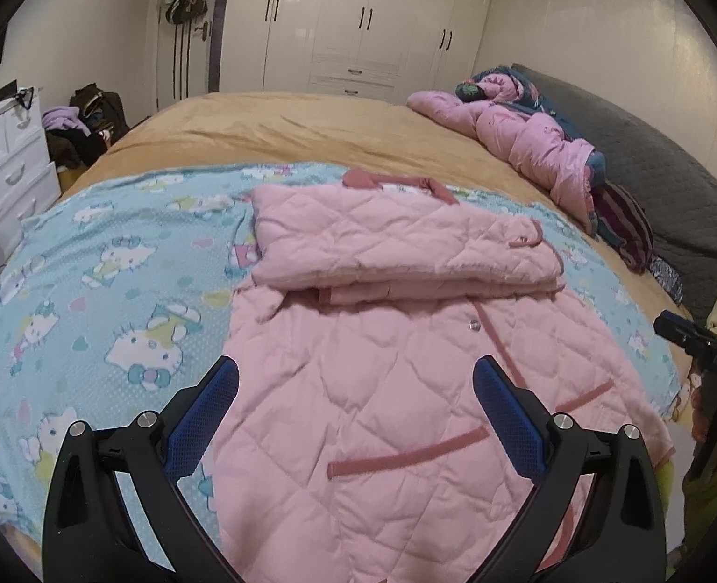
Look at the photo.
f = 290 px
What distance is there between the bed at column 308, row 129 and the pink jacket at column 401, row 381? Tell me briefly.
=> roughly 33.7 inches
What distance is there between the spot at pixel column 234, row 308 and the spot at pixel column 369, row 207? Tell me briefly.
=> roughly 8.6 inches
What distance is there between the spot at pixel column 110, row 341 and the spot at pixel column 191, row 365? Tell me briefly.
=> roughly 4.5 inches
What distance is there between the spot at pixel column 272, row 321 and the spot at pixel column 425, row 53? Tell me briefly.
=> roughly 114.9 inches
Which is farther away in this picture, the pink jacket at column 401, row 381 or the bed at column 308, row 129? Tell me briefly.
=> The bed is further.
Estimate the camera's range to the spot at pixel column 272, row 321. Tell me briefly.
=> Estimated at 10.7 inches.
